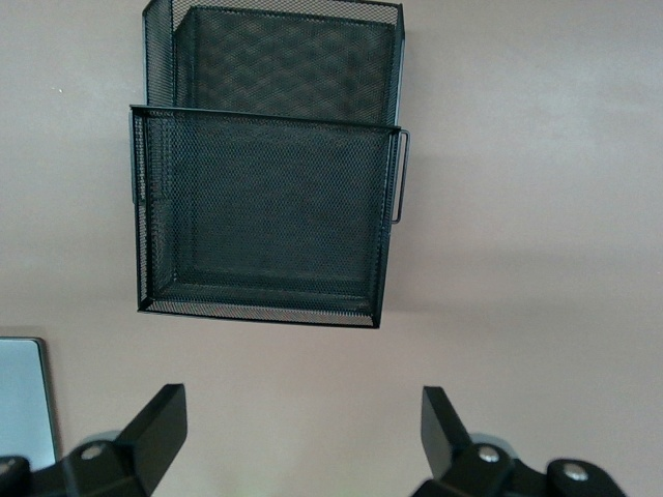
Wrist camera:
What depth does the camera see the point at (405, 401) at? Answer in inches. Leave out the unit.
23
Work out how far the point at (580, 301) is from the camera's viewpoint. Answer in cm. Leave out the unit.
56
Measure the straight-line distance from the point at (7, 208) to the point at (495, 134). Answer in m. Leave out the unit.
0.65
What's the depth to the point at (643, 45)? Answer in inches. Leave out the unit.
19
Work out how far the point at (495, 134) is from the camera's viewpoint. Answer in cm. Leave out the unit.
51
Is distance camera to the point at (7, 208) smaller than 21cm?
no
